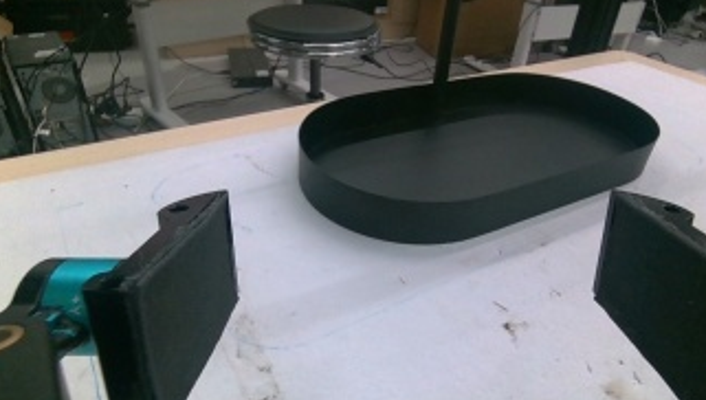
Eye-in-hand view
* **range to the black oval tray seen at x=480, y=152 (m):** 0.374
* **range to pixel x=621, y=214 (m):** 0.094
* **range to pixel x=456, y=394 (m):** 0.195
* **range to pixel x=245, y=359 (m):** 0.206
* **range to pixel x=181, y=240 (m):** 0.082
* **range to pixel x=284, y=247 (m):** 0.270
